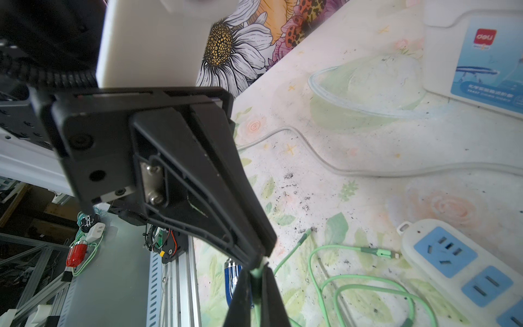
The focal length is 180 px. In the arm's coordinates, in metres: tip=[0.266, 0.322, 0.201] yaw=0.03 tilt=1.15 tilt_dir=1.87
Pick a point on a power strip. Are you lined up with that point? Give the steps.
Power strip: pixel (460, 267)
Going straight down, the gripper lands at: (334, 296)
Error right in the picture ≈ 0.124 m
Error up in the picture ≈ 0.019 m
Picture right, in the arm's axes = (cos(yaw), sin(yaw)) = (cos(0.03), sin(0.03)) = (1.000, 0.030)
Picture up, in the arm's axes = (-sin(yaw), cos(yaw)) = (-0.030, 1.000)
Move = error right × picture right + error up × picture up = 0.124 × (1.000, 0.030) + 0.019 × (-0.030, 1.000) = (0.123, 0.023) m
Target = tip + move = (0.266, 0.322) + (0.123, 0.023) = (0.389, 0.345) m
Distance to move = √(0.123² + 0.023²) = 0.125 m
Lined up (within 0.02 m)? 0.125 ≥ 0.02, so no
